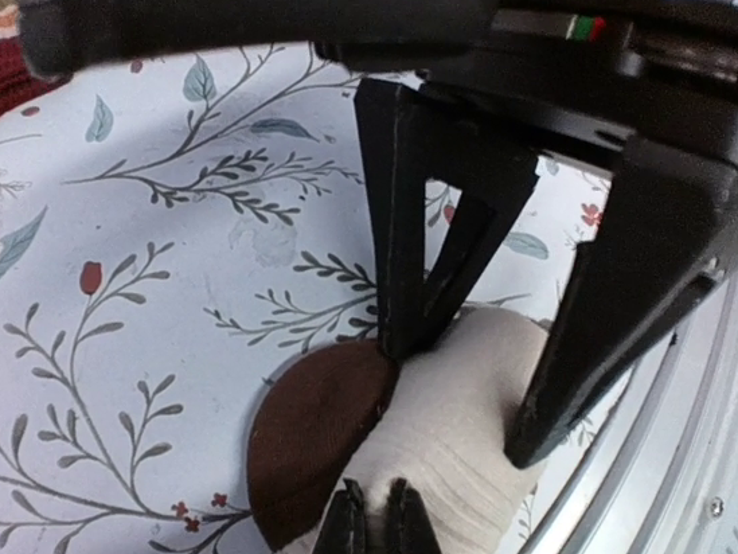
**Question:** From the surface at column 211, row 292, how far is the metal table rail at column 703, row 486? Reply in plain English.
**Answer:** The distance separating the surface at column 211, row 292 and the metal table rail at column 703, row 486 is roughly 22.2 cm.

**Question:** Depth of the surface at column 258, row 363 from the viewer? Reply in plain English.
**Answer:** Relative to the camera, the surface at column 258, row 363 sits at a depth of 13.0 cm.

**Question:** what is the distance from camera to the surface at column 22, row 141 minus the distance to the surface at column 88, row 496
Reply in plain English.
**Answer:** How much farther the surface at column 22, row 141 is than the surface at column 88, row 496 from the camera: 3.8 cm.

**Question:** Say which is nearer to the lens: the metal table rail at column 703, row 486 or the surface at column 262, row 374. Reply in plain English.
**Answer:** Of the metal table rail at column 703, row 486 and the surface at column 262, row 374, the shallower in depth is the surface at column 262, row 374.

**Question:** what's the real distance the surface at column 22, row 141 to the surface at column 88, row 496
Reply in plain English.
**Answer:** The direct distance between the surface at column 22, row 141 and the surface at column 88, row 496 works out to 12.9 cm.

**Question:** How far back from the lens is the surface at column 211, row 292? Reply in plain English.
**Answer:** The scene depth at the surface at column 211, row 292 is 13.5 cm.

